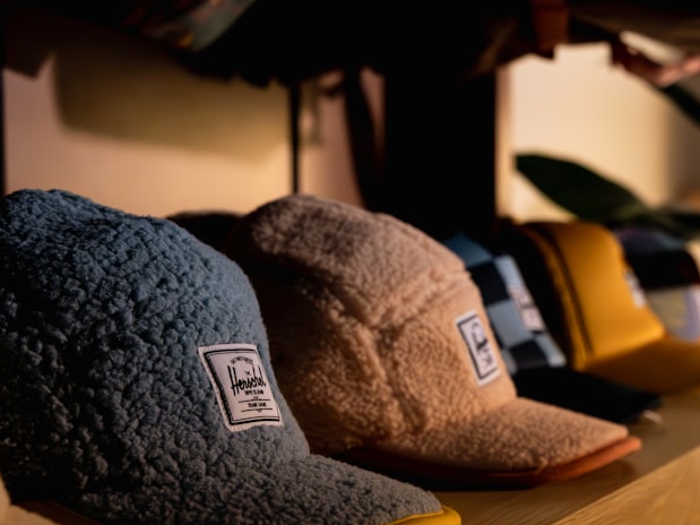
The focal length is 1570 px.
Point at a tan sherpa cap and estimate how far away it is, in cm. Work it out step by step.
Location: (399, 351)
Edge pixels: (240, 222), (572, 476)
Apparent size = sqrt((572 - 240)^2 + (476 - 222)^2) = 418 px
Real size ≈ 21.5 cm
Distance from the camera = focal length * real size / apparent size = 1570 * 21.5 / 418 = 80.8 cm
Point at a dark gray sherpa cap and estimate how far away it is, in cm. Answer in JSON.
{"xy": [140, 389], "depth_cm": 64.5}
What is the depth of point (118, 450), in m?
0.643
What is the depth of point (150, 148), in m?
1.013
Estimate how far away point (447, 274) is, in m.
0.848
